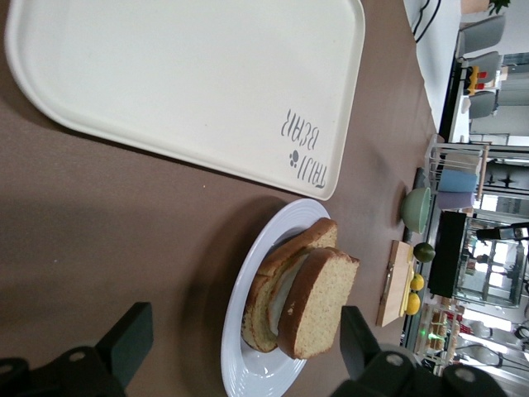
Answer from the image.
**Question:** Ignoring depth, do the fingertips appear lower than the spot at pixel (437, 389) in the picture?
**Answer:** No.

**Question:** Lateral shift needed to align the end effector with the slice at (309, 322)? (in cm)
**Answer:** Right: 4.8 cm.

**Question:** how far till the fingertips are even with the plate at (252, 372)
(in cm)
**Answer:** 13.2 cm.

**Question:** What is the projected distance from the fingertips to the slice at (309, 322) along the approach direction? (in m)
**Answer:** 0.118 m.

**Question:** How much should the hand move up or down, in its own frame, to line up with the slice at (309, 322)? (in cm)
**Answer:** Down: 5.6 cm.

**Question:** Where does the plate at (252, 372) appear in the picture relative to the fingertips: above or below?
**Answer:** Below.

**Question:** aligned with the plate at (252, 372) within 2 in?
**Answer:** No.

